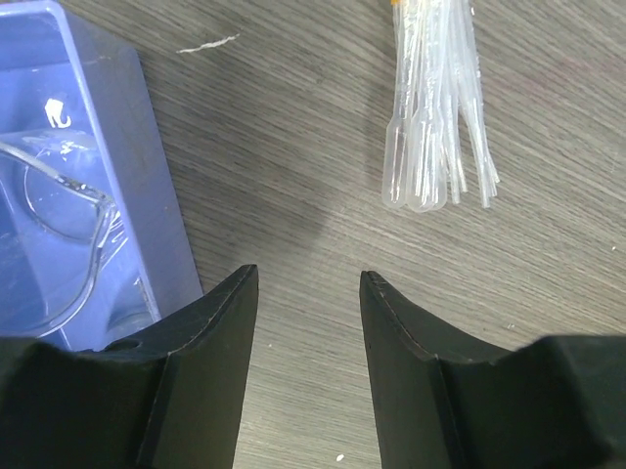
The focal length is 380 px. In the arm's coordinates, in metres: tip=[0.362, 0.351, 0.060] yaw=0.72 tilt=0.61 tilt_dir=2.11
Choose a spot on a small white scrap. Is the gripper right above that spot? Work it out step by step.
Small white scrap: at (231, 38)
Going straight down, the gripper lands at: (298, 248)
Error right in the picture ≈ -0.027 m
Error up in the picture ≈ 0.092 m
Picture right, in the arm's axes = (cos(yaw), sin(yaw)) = (cos(0.72), sin(0.72)) = (0.752, 0.659)
Picture up, in the arm's axes = (-sin(yaw), cos(yaw)) = (-0.659, 0.752)
Move = error right × picture right + error up × picture up = -0.027 × (0.752, 0.659) + 0.092 × (-0.659, 0.752) = (-0.081, 0.051) m
Goal = tip + move = (0.362, 0.351) + (-0.081, 0.051) = (0.281, 0.402) m
Length of the move = √((-0.081)² + 0.051²) = 0.096 m
Lined up (within 0.02 m)? 0.096 ≥ 0.02, so no
